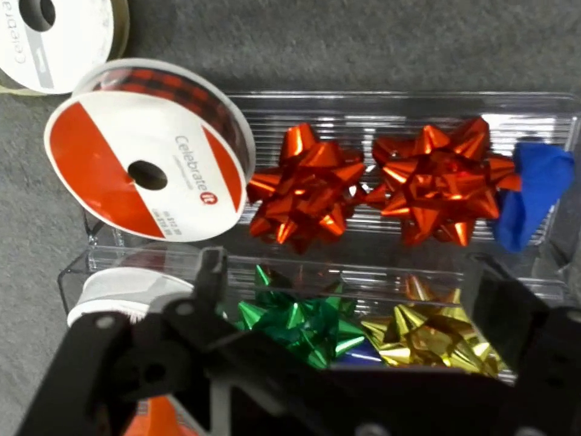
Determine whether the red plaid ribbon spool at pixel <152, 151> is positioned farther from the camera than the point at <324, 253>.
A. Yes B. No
B.
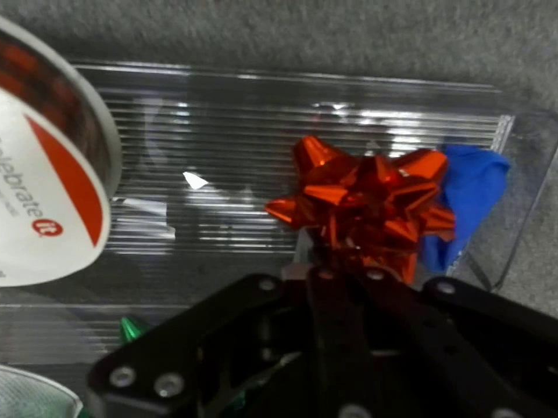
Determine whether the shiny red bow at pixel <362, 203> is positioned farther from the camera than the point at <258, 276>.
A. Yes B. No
A.
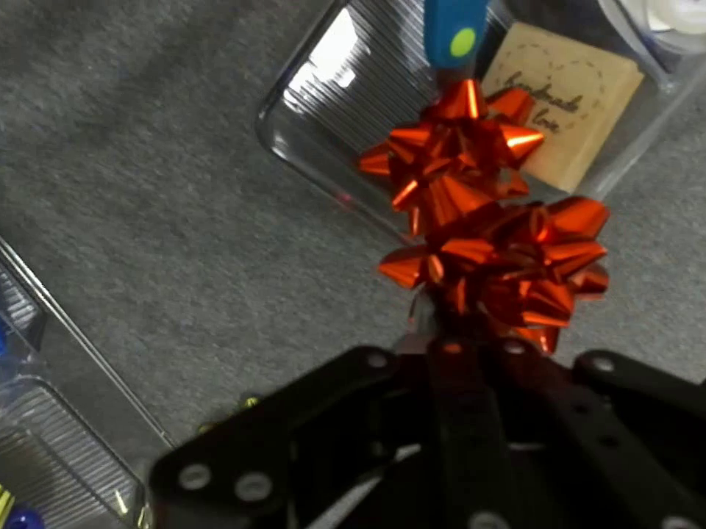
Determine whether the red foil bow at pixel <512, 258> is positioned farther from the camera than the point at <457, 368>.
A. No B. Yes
B.
